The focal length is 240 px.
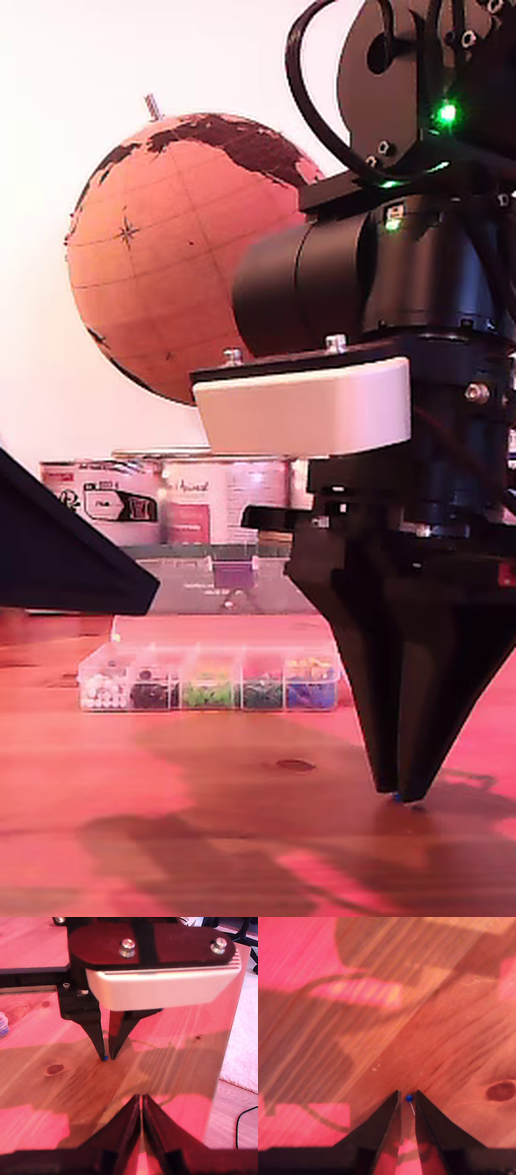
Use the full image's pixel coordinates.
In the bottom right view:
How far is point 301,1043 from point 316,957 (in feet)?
0.143

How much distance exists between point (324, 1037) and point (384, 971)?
0.046 m

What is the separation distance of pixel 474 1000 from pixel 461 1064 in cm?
3.4

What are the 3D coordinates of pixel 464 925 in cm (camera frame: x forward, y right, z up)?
(11.5, 3.7, 5.8)

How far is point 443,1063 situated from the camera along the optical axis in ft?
0.422

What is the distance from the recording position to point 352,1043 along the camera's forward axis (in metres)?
0.129

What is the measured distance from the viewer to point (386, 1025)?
126 mm

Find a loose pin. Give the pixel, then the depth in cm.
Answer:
[409, 1097], 13.2 cm

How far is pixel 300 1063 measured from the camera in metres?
0.133

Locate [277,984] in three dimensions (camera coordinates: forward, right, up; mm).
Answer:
(125, -54, 30)

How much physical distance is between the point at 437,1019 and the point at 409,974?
0.026 meters

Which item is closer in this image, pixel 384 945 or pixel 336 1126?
pixel 384 945

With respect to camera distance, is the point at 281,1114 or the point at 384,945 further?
the point at 281,1114

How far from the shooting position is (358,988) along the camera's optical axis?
0.405 ft

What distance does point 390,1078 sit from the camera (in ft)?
0.433

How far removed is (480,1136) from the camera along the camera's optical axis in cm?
13.6

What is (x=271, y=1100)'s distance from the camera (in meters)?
0.138
